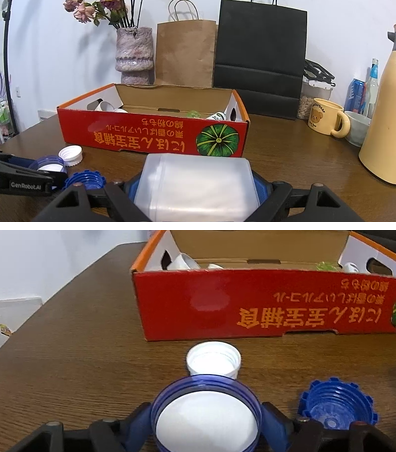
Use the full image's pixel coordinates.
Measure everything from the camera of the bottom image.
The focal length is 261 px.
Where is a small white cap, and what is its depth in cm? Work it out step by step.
Position in the image: (213, 360)
Edges: (186, 357), (241, 361)
Size in the image = √((241 − 186)² + (361 − 357)²) = 55 px
Actual size ≈ 4.1 cm
Distance from the camera = focal length × actual size ÷ size in the image = 261 × 4.1 ÷ 55 = 19.5 cm
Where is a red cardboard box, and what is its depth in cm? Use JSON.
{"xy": [279, 309], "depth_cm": 22.5}
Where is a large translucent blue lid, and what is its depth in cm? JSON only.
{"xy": [205, 421], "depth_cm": 14.7}
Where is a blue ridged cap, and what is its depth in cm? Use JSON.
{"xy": [336, 407], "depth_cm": 16.0}
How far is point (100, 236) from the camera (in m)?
0.614
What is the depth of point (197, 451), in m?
0.133
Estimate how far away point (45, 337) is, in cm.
25.9
